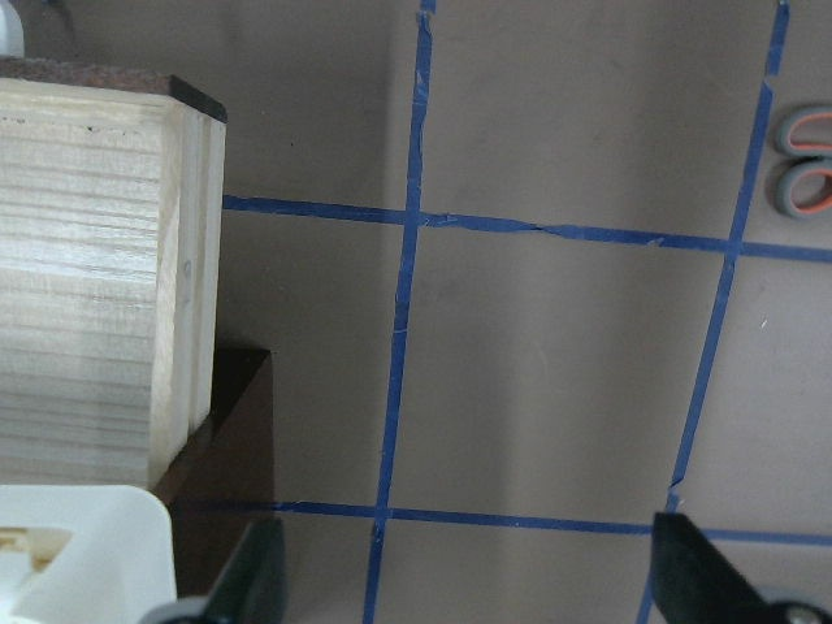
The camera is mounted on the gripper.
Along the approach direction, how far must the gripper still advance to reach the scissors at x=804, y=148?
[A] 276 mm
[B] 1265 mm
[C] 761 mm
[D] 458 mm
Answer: [A]
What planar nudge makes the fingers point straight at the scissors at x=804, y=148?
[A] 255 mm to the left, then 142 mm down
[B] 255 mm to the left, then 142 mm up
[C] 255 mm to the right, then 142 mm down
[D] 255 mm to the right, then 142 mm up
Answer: [D]
